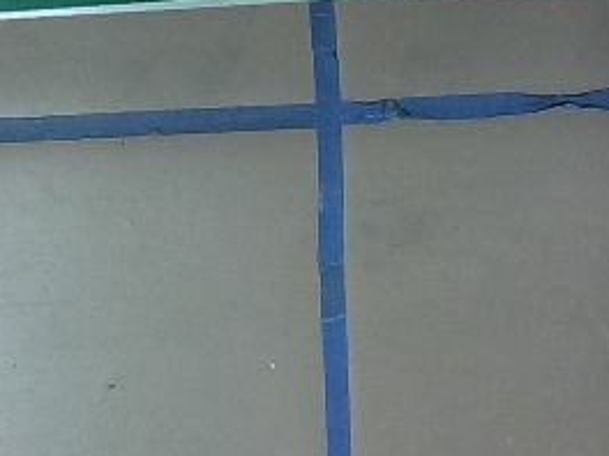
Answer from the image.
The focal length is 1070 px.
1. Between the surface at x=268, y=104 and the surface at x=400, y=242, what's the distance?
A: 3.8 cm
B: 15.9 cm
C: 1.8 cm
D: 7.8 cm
D
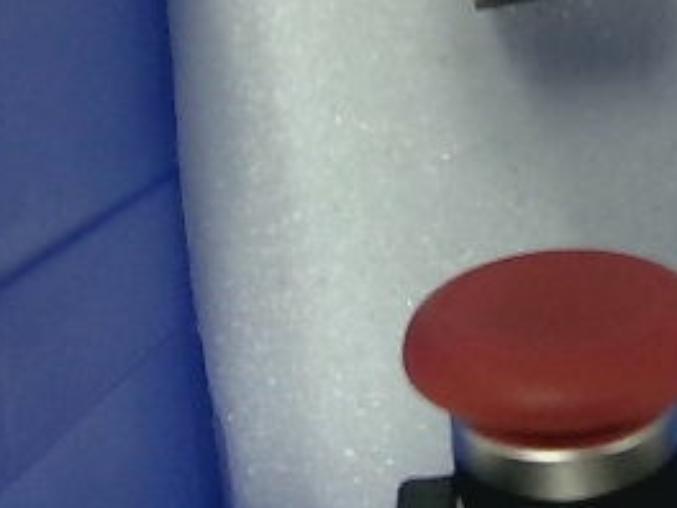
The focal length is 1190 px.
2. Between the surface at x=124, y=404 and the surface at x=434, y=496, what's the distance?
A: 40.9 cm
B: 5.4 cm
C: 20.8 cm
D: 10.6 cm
D
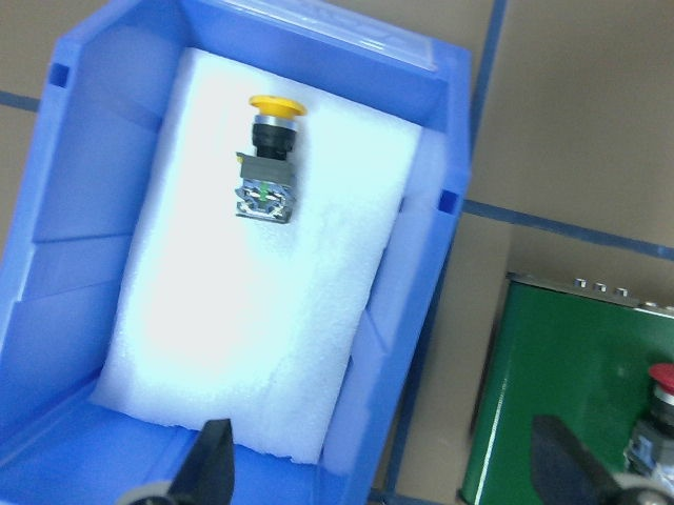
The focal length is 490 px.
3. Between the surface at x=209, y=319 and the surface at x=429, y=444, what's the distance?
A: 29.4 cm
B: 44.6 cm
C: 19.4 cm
C
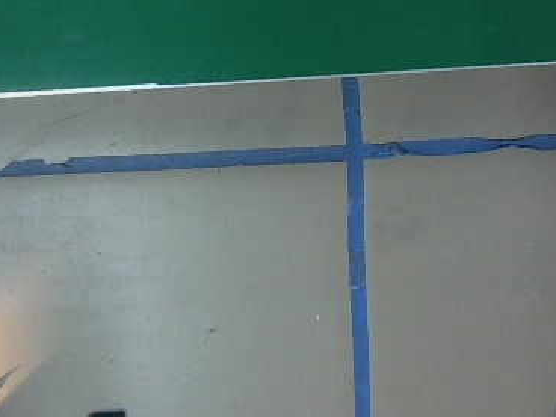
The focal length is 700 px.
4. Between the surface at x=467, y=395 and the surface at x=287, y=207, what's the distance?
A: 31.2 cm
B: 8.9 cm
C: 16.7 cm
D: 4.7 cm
C
